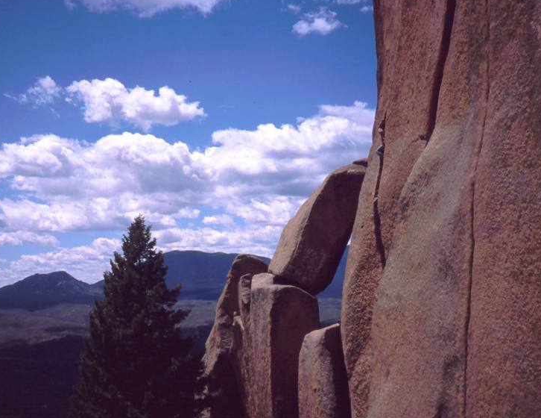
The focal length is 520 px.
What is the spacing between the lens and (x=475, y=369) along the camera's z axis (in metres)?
5.08

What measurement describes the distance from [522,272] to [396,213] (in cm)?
265

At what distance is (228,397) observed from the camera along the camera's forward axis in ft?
56.5

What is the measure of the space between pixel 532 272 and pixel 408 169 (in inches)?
120

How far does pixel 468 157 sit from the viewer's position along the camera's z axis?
5663mm

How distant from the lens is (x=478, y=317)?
16.8 ft

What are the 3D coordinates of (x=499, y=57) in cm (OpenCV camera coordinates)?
(240, -159, 543)

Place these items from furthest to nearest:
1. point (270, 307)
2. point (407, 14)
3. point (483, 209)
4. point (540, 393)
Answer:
1. point (270, 307)
2. point (407, 14)
3. point (483, 209)
4. point (540, 393)

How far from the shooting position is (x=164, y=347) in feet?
63.3

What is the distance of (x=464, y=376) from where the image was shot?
5194 millimetres

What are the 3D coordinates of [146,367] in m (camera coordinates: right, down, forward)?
(-4.55, 5.81, 18.84)

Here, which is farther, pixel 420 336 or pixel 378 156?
pixel 378 156

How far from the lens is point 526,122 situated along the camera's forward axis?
4910 mm

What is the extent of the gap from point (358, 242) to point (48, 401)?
73.2 m

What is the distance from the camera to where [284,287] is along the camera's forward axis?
11.2 m

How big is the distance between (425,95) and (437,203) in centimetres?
177

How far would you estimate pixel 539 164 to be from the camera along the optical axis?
15.6 ft

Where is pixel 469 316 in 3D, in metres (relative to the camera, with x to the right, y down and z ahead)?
(2.01, 1.08, 5.24)

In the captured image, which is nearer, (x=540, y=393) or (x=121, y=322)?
(x=540, y=393)

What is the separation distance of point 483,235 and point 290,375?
6975 millimetres

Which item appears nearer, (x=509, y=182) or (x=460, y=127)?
(x=509, y=182)

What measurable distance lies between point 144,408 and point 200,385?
1.97 metres

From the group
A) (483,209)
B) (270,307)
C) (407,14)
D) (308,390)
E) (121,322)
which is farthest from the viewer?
(121,322)
